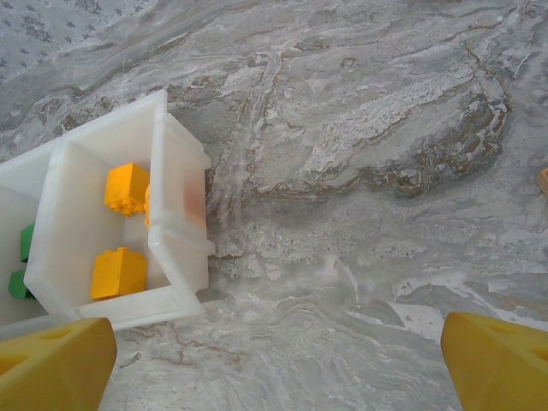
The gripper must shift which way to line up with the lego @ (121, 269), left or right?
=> It's left for the lego @ (121, 269).
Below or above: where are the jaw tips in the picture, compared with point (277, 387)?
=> The jaw tips appear above point (277, 387) in the picture.
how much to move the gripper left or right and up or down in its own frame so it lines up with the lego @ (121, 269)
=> You'd move 13.2 cm left and 9.8 cm down.
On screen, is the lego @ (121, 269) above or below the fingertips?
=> In the image, the lego @ (121, 269) is above the fingertips.
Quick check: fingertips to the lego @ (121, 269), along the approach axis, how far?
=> Still 16.5 cm.
